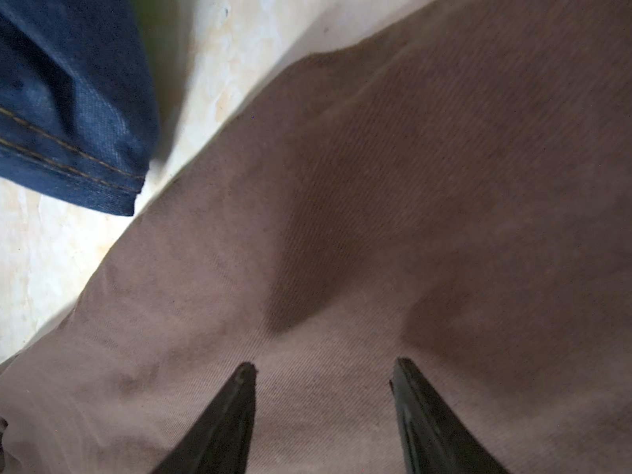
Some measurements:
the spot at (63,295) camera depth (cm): 25.5
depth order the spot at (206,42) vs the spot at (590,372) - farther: spot at (206,42)
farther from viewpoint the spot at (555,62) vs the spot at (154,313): spot at (154,313)
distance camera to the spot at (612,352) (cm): 8.2
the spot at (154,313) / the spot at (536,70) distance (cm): 19.7
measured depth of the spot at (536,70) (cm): 7.2
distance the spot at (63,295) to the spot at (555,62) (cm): 36.8
